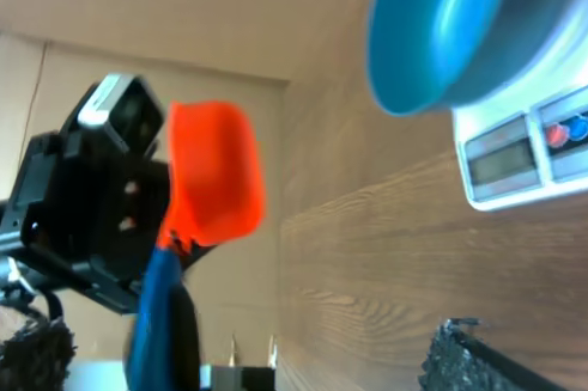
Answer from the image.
does the blue bowl at (x=448, y=42) fall within 50 cm of gripper tips
yes
how far left or right do the fingers have to go to be in line with the white scale at (x=544, y=145)
Report lengths in cm.
20.2 to the right
How much must you move, and which ways, to put your fingers on the handle at (x=162, y=336), in cm?
1.9 to the left, 1.2 up, 1.0 back
Tell me the along-axis distance from the gripper's tips to the white scale at (x=544, y=145). Report lengths in cm. Just the number.
19.1
